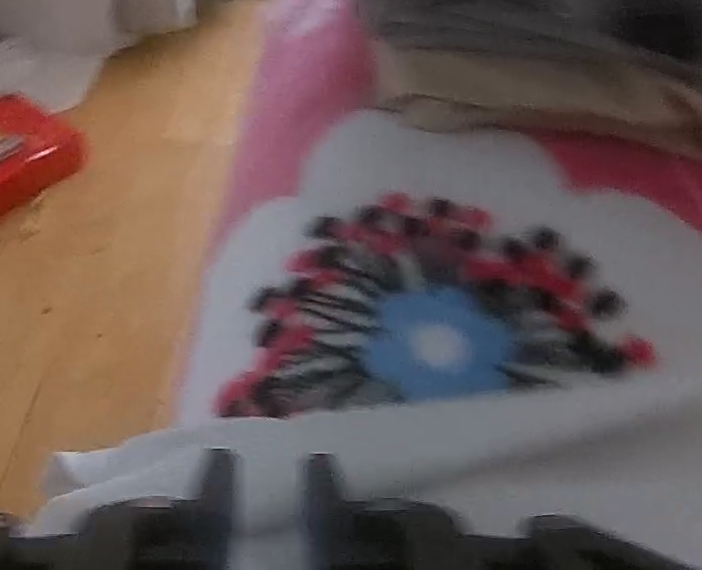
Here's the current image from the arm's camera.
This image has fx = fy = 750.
**Question:** depth of the spot at pixel (46, 6)
1. 1.13 m
2. 2.04 m
**Answer:** 1

**Question:** From where this photo was taken, how far away is the spot at pixel (627, 342)?
1. 0.10 m
2. 0.05 m
3. 0.21 m
**Answer:** 3

**Question:** Who's farther from the camera here, the spot at pixel (163, 323) or the spot at pixel (198, 156)?
1. the spot at pixel (198, 156)
2. the spot at pixel (163, 323)
**Answer:** 1

**Question:** Judging by depth only, is the spot at pixel (166, 367) nearer to the viewer than the spot at pixel (441, 77)?
1. Yes
2. No
**Answer:** 2

**Question:** Give an estimate of the distance between the spot at pixel (441, 77) and the spot at pixel (627, 342).
1. 0.13 m
2. 0.19 m
**Answer:** 1

**Question:** Estimate the camera's range to the spot at pixel (152, 379).
1. 0.76 m
2. 1.10 m
**Answer:** 1

